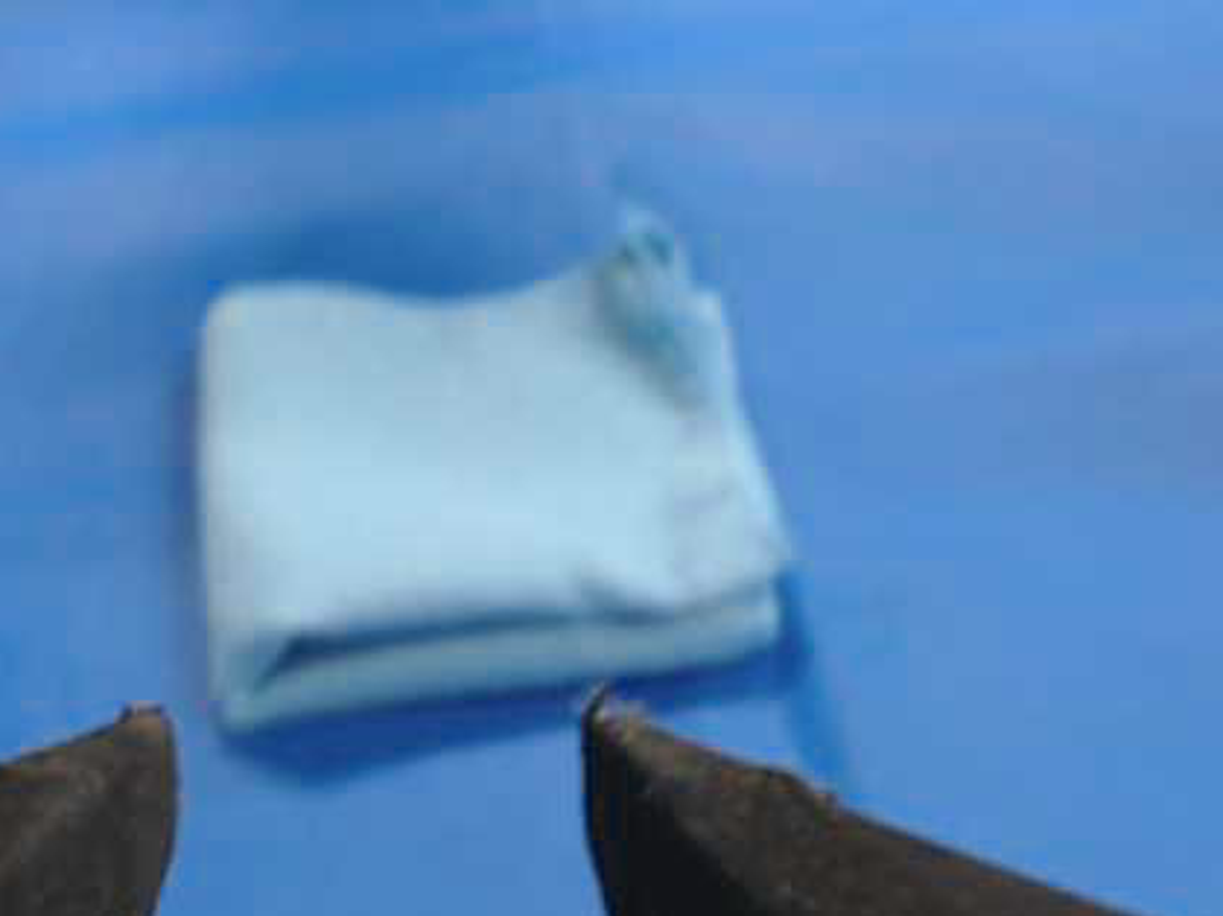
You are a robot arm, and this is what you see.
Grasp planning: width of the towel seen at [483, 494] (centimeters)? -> 14.3 centimetres
